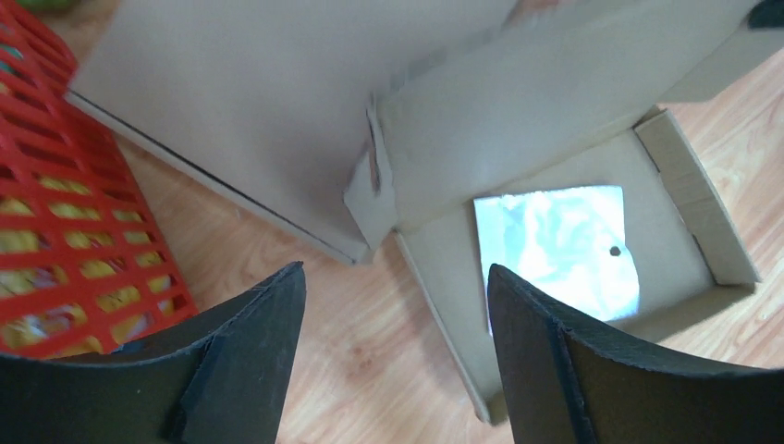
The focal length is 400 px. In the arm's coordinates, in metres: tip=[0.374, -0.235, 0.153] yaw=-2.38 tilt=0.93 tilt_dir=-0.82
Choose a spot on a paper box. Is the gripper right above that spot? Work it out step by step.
Paper box: pixel (273, 92)
Where the gripper would land: (391, 258)
Error right in the picture ≈ -0.067 m
Error up in the picture ≈ 0.092 m
Picture right, in the arm's axes = (cos(yaw), sin(yaw)) = (cos(-2.38), sin(-2.38)) = (-0.724, -0.690)
Picture up, in the arm's axes = (-sin(yaw), cos(yaw)) = (0.690, -0.724)
Move = error right * picture right + error up * picture up = -0.067 * (-0.724, -0.690) + 0.092 * (0.690, -0.724) = (0.112, -0.020) m
New position = tip + move = (0.374, -0.235) + (0.112, -0.020) = (0.486, -0.255) m
Distance to move = sqrt(0.112^2 + (-0.020)^2) = 0.114 m
Lined up (within 0.02 m)? 0.114 >= 0.02, so no
